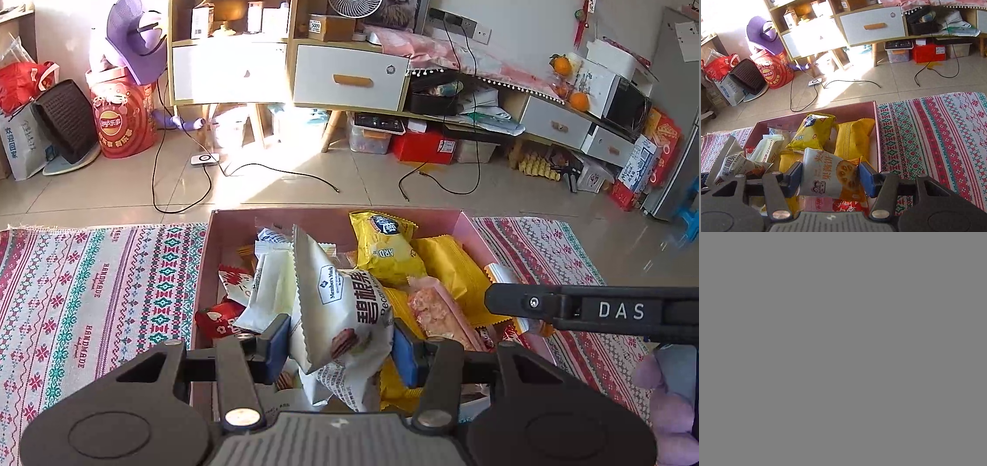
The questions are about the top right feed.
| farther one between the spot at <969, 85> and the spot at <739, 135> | the spot at <969, 85> |
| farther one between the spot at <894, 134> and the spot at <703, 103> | the spot at <703, 103> |
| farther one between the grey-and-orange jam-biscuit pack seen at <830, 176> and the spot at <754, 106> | the spot at <754, 106> |
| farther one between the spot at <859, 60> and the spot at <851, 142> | the spot at <859, 60> |
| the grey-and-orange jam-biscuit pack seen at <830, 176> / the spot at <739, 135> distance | 37.4 cm |
